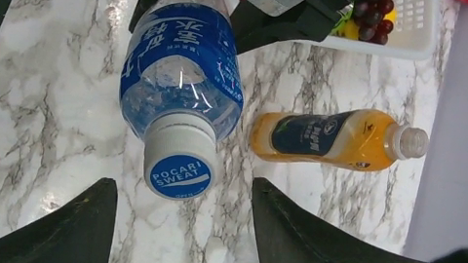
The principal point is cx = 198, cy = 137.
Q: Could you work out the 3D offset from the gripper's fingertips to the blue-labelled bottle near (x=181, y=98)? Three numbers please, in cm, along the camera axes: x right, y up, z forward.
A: (-0.1, 3.7, 2.2)
